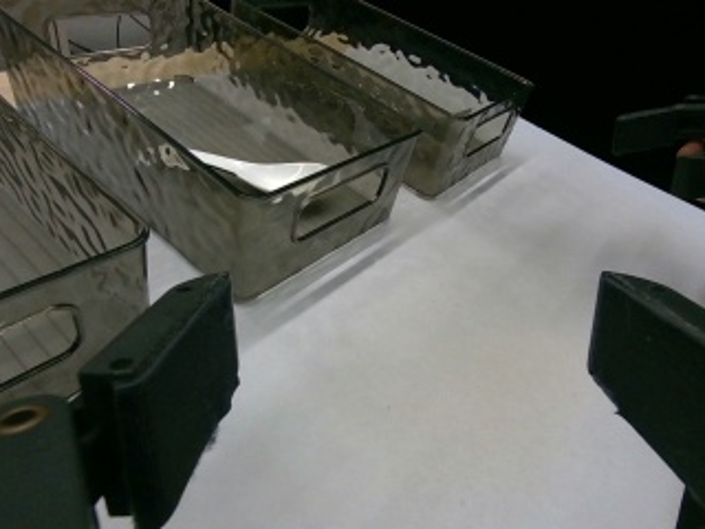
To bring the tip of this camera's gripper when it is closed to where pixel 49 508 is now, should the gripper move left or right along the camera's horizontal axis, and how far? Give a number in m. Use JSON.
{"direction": "left", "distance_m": 0.045}

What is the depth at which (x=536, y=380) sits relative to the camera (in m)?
0.282

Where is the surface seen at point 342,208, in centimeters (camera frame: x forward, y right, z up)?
(35.9, -0.7, 4.2)

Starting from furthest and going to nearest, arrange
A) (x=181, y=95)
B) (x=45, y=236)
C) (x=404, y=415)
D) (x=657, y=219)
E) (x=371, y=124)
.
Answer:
(x=657, y=219) > (x=181, y=95) > (x=371, y=124) > (x=45, y=236) > (x=404, y=415)

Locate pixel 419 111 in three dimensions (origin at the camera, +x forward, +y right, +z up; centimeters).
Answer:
(36.5, 5.2, 11.8)

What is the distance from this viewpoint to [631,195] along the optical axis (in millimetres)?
499

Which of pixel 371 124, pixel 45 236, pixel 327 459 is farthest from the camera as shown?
pixel 371 124

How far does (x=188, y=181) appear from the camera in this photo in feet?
0.816

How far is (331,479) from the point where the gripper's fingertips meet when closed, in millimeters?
137

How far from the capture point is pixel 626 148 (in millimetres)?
307

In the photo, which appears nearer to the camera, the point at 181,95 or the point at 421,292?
the point at 421,292

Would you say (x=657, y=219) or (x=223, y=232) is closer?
(x=223, y=232)

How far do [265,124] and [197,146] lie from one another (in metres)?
0.069

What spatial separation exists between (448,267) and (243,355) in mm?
161

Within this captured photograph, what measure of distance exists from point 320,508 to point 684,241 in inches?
17.26

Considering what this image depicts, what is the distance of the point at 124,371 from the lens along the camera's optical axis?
0.214 ft

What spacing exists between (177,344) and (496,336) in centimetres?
25.9

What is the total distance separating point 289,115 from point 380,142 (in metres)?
0.094

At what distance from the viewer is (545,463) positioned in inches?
9.51

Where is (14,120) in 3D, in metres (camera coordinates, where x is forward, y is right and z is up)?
(0.237, -0.162, 0.069)

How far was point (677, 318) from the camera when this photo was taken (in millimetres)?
74

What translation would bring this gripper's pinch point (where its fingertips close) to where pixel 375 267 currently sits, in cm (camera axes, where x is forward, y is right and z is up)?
(21.2, 0.1, 0.5)

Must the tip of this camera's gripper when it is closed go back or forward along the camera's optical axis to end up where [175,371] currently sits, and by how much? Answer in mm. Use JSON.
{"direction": "back", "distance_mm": 40}

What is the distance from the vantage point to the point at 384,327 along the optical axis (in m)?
0.287

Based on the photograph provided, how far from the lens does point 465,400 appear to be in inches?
10.28

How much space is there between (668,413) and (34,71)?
1.265ft
